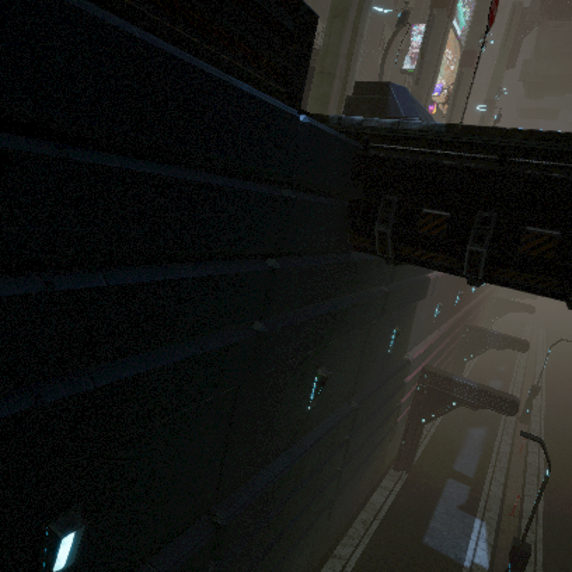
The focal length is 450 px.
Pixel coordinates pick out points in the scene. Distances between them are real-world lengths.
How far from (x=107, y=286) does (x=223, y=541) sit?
5.31 metres

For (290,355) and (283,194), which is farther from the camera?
(290,355)

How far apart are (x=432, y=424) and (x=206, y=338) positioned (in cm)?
2404

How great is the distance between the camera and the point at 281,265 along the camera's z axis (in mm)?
6174

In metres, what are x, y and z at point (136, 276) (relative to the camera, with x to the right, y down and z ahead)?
(-1.34, -0.08, 3.85)

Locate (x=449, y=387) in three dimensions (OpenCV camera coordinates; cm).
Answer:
(651, 418, 1937)

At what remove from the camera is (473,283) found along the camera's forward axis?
748cm

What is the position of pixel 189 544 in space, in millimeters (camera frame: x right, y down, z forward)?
(-1383, 3663, 6231)

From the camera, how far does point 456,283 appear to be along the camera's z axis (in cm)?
2329

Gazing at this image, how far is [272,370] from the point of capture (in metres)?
7.34

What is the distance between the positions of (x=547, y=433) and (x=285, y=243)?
95.0ft

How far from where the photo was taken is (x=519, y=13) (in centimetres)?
4128

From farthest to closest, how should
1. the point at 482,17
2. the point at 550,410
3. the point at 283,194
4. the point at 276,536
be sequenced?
the point at 550,410 > the point at 482,17 > the point at 276,536 > the point at 283,194

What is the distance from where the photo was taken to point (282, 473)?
28.0 feet

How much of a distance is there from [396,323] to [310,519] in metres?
6.12

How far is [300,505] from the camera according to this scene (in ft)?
33.0

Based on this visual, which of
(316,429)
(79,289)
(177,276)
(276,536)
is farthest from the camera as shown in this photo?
(316,429)

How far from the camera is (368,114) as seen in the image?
1202cm

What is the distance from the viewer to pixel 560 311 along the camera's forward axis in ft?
268

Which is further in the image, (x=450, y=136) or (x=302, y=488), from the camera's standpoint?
(x=302, y=488)

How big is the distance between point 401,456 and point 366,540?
17.2 ft

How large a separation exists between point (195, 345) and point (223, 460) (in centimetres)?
264

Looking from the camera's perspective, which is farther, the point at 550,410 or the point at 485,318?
the point at 485,318
